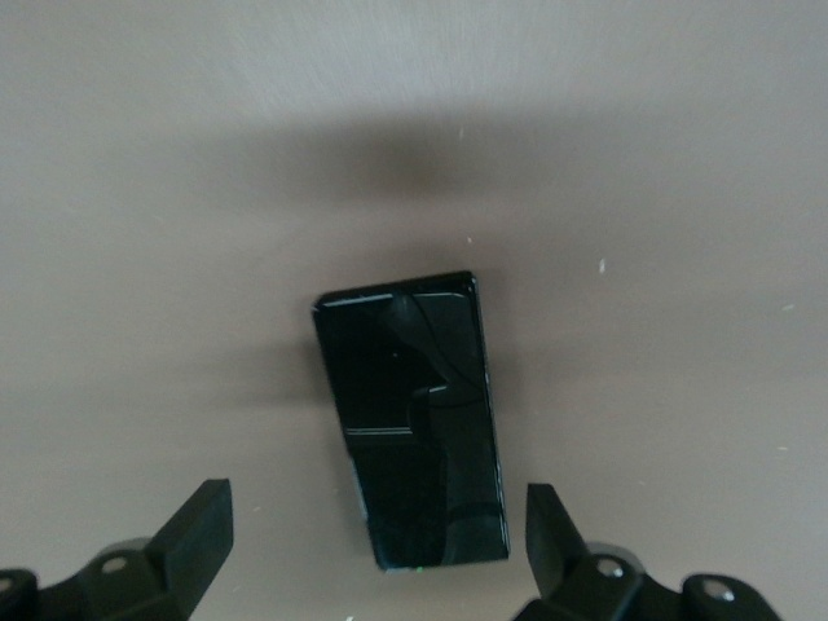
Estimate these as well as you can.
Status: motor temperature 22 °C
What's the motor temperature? 22 °C
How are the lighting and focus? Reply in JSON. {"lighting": "dim, with soft shadows", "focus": "slightly soft"}
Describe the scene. A glossy black phone lies slightly tilted on a plain, pale grey-beige surface with a few small light specks. Two black gripper jaws reach in from the bottom corners, and soft shadows fall across the surface.
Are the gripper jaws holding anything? No, they're empty.
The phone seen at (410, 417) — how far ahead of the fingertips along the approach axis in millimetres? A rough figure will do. 62 mm or so.
